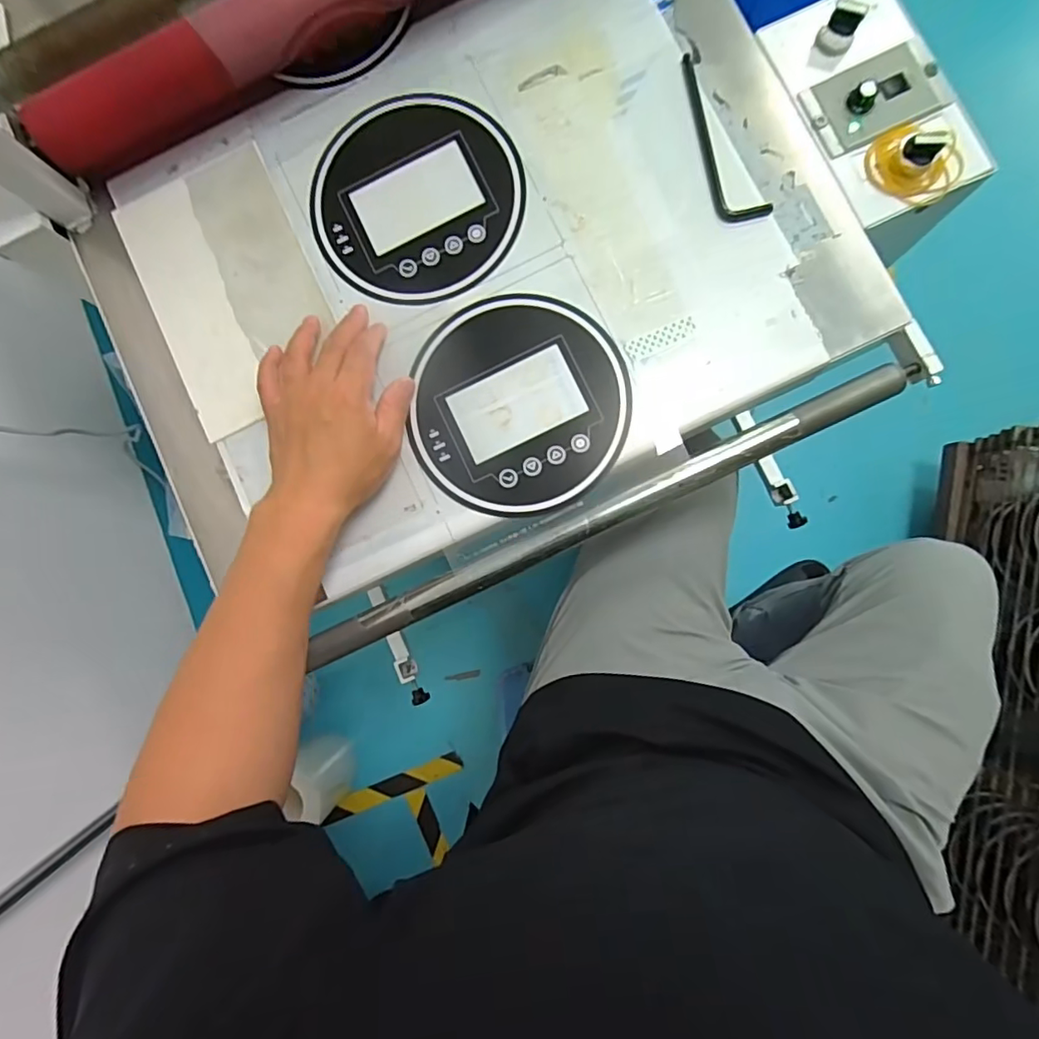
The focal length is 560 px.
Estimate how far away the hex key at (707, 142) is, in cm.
42.7
